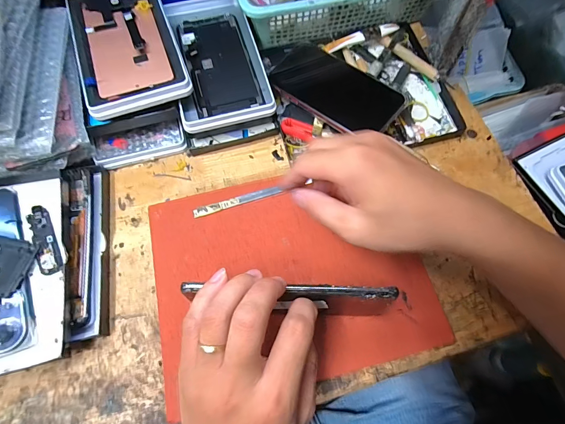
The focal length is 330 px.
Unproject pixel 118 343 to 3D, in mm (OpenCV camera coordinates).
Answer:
(-146, 117, 297)

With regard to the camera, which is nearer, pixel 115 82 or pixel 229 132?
pixel 115 82

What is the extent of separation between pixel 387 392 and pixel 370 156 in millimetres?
337

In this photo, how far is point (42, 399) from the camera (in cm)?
28.1

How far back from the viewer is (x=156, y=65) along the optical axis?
1.073 ft

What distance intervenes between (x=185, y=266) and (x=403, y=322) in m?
0.21

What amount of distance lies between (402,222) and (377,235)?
0.76 inches

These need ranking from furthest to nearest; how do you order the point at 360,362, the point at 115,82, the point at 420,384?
the point at 420,384 > the point at 115,82 > the point at 360,362

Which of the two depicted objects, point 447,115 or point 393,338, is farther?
point 447,115

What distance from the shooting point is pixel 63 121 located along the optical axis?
0.33 m

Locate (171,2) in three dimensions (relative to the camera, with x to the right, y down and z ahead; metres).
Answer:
(-0.133, -0.251, 0.401)

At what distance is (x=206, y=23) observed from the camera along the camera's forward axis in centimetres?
39.4

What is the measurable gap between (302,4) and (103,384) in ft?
1.36

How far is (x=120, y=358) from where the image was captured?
0.29 m

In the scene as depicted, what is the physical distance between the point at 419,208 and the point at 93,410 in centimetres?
30.4

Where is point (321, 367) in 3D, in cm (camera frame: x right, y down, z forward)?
(3.4, 13.3, 27.9)

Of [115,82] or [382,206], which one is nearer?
[382,206]

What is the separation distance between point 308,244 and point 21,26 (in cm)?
33.1

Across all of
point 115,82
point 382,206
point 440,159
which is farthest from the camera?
point 440,159

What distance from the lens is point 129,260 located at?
0.33 metres

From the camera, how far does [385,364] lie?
0.28 meters

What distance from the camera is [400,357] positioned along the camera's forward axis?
28.3 cm

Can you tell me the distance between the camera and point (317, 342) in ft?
0.94
